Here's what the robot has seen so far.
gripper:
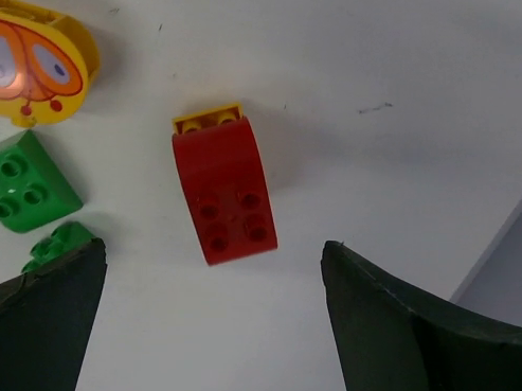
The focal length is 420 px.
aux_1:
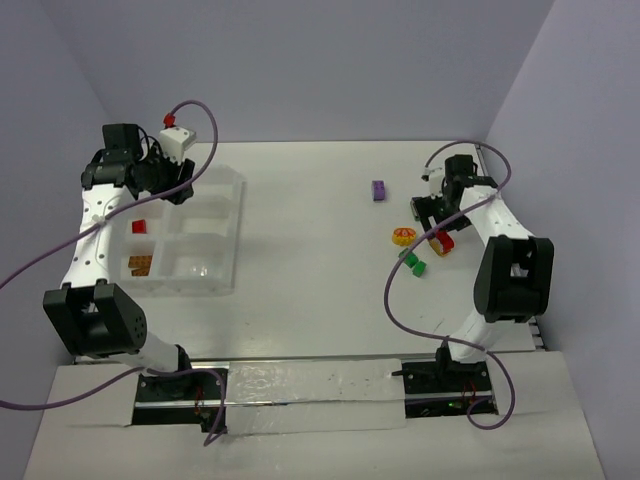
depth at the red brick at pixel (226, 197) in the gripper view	16 centimeters
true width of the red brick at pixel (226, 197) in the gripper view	3 centimeters
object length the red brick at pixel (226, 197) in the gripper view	6 centimeters
